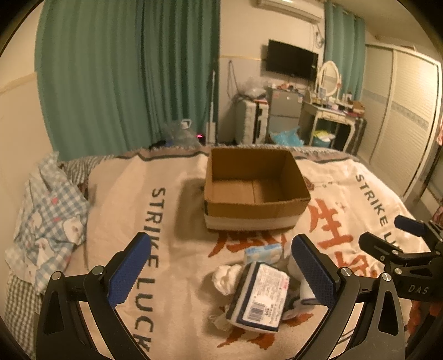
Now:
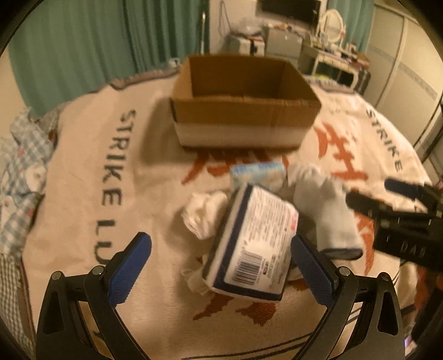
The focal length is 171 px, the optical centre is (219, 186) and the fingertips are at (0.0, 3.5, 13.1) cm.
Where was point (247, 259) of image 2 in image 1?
[256, 306]
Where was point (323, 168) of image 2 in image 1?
[312, 240]
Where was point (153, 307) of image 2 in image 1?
[187, 340]
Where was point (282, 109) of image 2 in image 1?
[281, 206]
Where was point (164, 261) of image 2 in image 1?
[196, 309]
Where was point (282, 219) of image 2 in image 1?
[278, 282]
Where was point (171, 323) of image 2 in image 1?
[201, 350]
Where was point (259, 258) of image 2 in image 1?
[263, 305]
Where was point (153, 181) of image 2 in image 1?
[185, 253]
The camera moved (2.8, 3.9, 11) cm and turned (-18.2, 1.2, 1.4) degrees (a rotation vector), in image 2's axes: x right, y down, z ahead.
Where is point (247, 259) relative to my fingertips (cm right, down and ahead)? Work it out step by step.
In image 1: (256, 306)
Lens distortion: too large to triangulate
Depth by eye: about 14.5 cm
Right of the camera: about 2.6 cm
Down from the camera: about 6.6 cm
Offset = (right, down, depth) - fingertips = (2.6, 6.6, 14.5) - (0.0, 3.5, 13.1) = (2.6, 3.1, 1.4) cm
If I closed now, would that point be between the fingertips? no
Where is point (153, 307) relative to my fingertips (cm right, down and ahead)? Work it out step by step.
In image 1: (187, 340)
Lens distortion: too large to triangulate
Depth by eye: about 16.4 cm
Right of the camera: about -8.4 cm
Down from the camera: about 15.3 cm
Offset = (right, down, depth) - fingertips = (-8.4, 15.3, 16.4) - (0.0, 3.5, 13.1) = (-8.4, 11.8, 3.3) cm
If I closed now, would that point be between the fingertips? no
